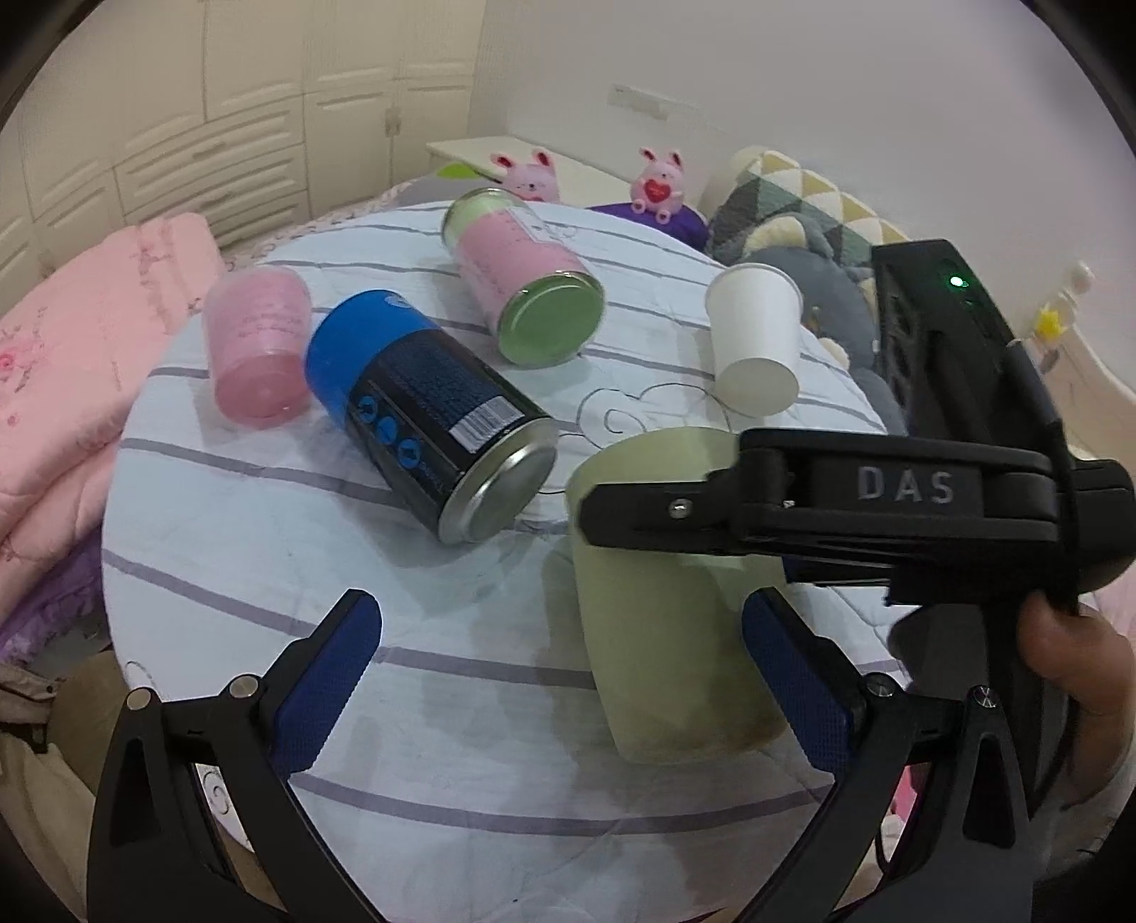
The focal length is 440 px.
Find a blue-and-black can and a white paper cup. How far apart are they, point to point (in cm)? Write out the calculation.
Blue-and-black can: at (447, 431), depth ≈ 14.3 cm
White paper cup: at (755, 302), depth ≈ 24.2 cm
Gap in the image plane ≈ 18.5 cm
Depth gap = 24.2 - 14.3 = 9.9 cm
Straight-line distance = √(gap in the image plane² + depth gap²) = √(18.5² + 9.9²) = 21.0 cm
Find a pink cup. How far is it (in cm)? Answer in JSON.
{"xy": [258, 312], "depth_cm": 16.6}
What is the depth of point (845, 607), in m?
0.187
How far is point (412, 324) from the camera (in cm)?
16.7
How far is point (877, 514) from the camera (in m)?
0.064
